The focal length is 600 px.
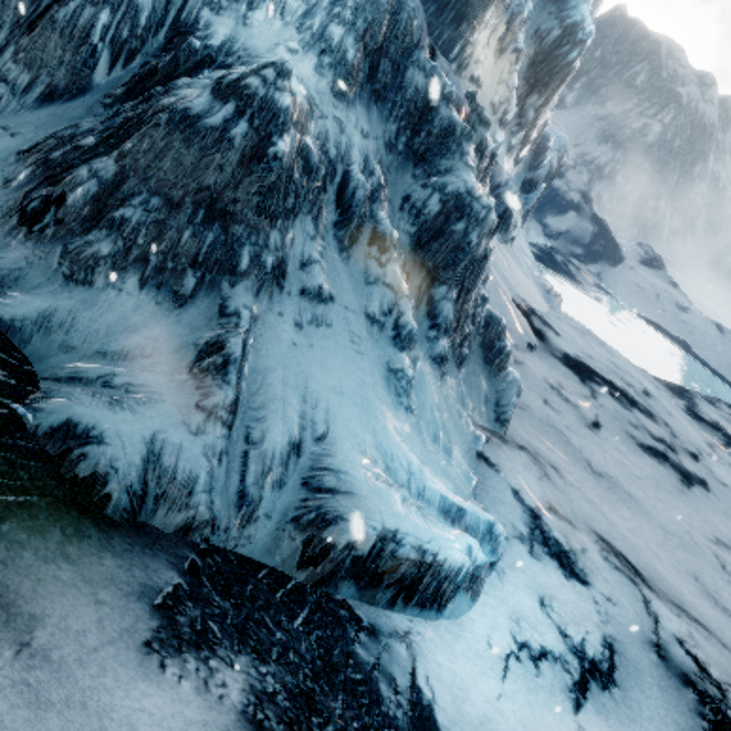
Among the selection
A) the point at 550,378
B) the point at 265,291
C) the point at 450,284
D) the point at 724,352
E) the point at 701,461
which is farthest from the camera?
the point at 724,352

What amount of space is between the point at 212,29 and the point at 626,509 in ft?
36.3

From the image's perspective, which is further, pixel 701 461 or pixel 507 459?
pixel 701 461

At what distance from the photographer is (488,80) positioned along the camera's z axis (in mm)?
22255

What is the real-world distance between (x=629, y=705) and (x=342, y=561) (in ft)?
13.8

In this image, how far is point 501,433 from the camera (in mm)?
11074

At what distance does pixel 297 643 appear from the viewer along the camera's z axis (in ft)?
15.5

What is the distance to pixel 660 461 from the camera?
631 inches

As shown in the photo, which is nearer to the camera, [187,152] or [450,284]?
[187,152]

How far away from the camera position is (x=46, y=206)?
5.88 meters

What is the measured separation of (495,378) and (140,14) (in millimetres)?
8280

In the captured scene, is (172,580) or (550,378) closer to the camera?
(172,580)

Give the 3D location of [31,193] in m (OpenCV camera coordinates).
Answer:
(-3.59, -1.85, 5.99)

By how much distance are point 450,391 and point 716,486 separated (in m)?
11.4

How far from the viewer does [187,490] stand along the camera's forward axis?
5.10 m

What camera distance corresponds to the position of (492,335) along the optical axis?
11.4m

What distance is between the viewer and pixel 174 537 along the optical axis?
504 centimetres

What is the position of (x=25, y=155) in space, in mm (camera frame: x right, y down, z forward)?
(-3876, -2390, 6319)

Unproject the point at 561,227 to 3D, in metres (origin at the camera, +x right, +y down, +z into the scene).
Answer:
(16.76, -12.17, 53.80)

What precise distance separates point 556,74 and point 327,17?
62.2 ft

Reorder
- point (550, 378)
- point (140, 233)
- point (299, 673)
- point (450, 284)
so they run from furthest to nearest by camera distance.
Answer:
point (550, 378), point (450, 284), point (140, 233), point (299, 673)

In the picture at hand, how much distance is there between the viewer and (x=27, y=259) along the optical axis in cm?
567

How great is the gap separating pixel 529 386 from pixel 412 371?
7.02 m
